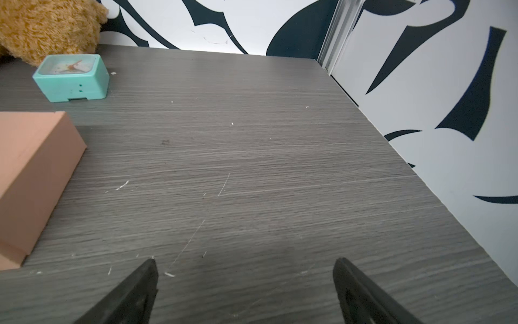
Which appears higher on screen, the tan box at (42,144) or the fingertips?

In the frame, the tan box at (42,144) appears higher than the fingertips.

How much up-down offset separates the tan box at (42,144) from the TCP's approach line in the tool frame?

Approximately 39 millimetres up.

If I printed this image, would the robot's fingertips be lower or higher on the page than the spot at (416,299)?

In the image, the robot's fingertips appear higher than the spot at (416,299).

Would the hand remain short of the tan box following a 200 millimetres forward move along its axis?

no

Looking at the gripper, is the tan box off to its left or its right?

Left!

